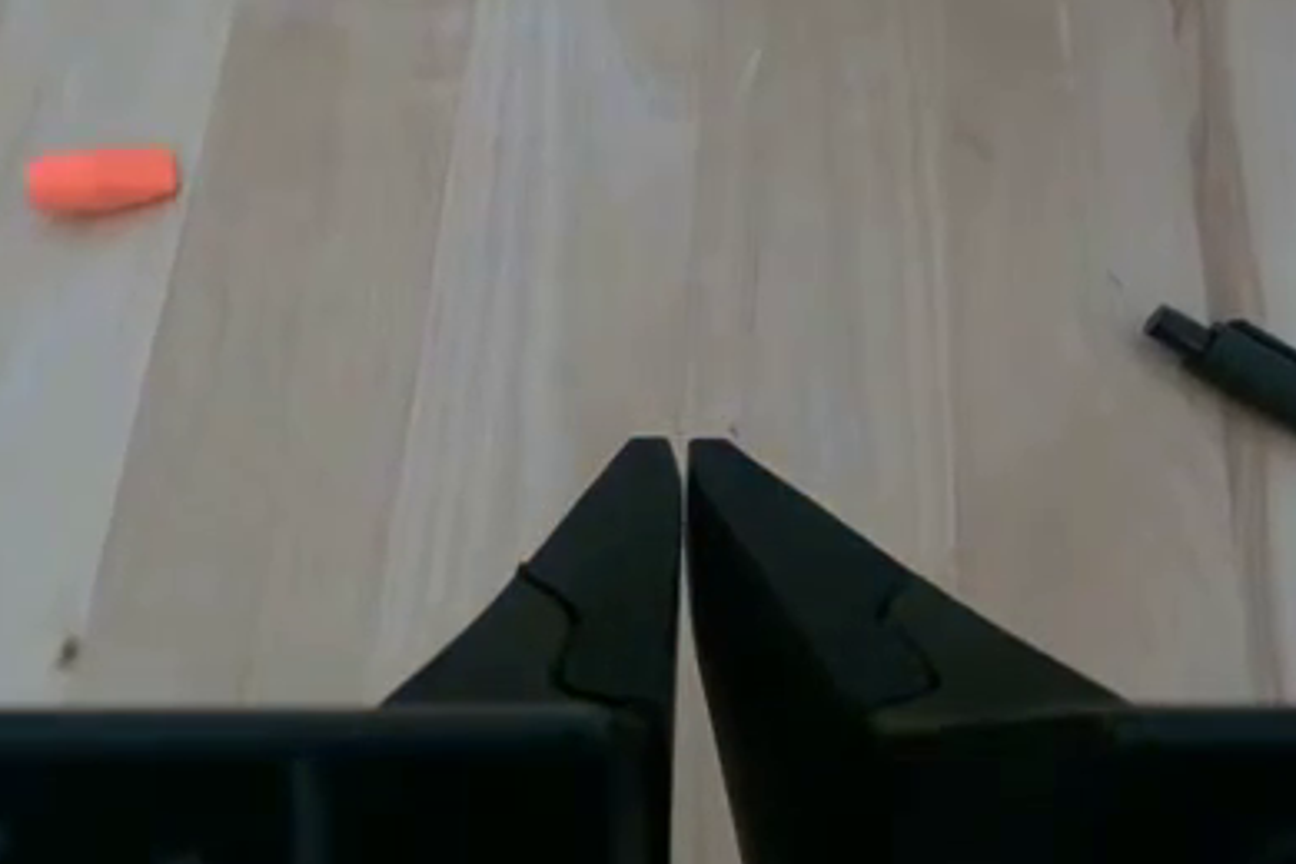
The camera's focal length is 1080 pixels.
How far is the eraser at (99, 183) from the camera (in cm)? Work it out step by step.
Real size ≈ 2.7 cm
Endpoints: (24, 186), (180, 180)
Apparent size = √((180 − 24)² + (186 − 180)²) = 156 px
Depth = focal length × real size / apparent size = 1080 × 2.7 / 156 = 18.7 cm
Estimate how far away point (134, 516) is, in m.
0.178
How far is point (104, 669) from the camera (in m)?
0.169
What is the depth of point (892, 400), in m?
0.185
